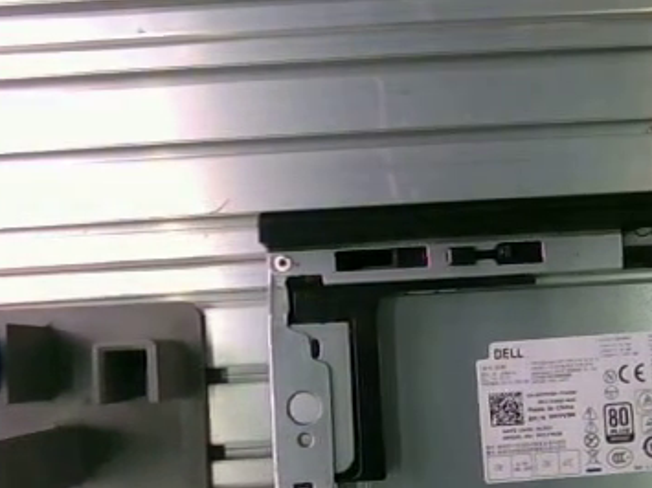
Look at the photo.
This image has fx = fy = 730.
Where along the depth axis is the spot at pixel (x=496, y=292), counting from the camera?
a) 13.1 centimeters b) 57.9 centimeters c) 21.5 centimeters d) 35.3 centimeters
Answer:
c
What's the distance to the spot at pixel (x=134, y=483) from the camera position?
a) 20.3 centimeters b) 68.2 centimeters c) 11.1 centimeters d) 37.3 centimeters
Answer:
d
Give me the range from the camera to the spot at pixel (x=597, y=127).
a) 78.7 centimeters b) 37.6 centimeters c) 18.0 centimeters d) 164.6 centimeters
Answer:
b
